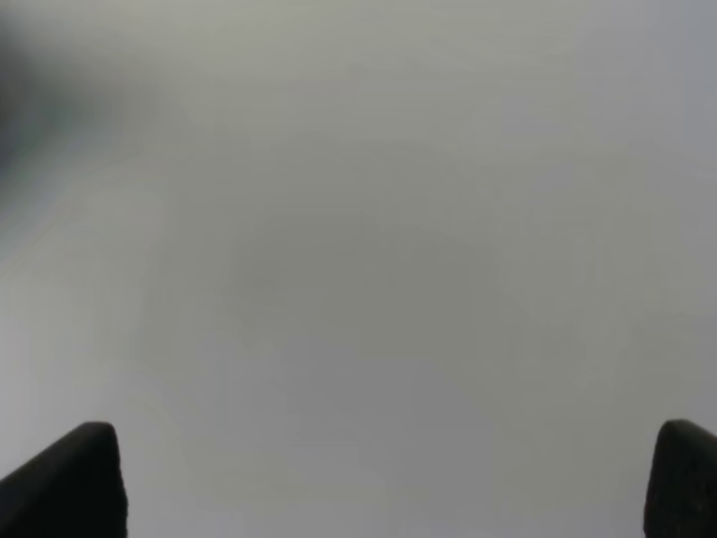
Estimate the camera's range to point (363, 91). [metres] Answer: About 0.315 metres from the camera.
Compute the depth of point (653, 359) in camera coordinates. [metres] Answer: About 0.311 metres from the camera.
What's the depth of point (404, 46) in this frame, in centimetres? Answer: The depth is 31.7 centimetres.
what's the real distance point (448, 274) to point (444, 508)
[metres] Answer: That's roughly 0.104 metres.
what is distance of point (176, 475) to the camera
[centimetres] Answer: It's about 29.6 centimetres away.
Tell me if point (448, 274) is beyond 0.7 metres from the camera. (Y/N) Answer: N
